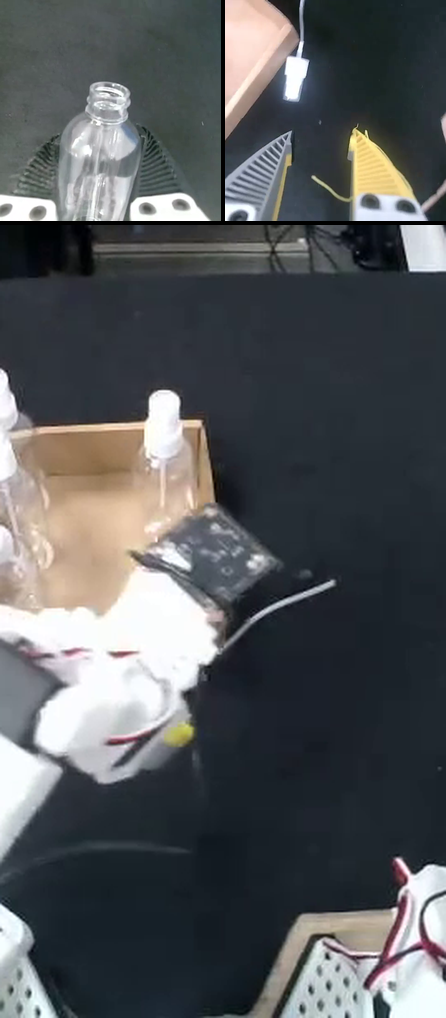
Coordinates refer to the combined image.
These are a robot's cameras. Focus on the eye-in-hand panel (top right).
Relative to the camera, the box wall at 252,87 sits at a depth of 7 in.
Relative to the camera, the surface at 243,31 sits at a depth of 9 in.
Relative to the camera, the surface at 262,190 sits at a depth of 3 in.
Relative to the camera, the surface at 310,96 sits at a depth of 9 in.
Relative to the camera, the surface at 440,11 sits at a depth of 9 in.
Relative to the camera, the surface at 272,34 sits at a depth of 9 in.
